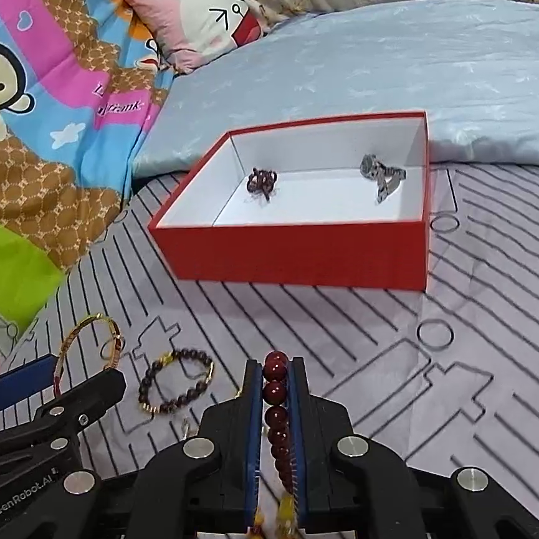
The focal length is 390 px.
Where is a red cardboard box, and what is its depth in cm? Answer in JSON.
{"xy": [323, 231], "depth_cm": 25.6}
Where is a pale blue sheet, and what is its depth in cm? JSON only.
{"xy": [534, 85], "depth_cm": 39.9}
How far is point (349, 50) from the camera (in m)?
0.65
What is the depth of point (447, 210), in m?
0.32
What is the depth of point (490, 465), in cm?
17.3
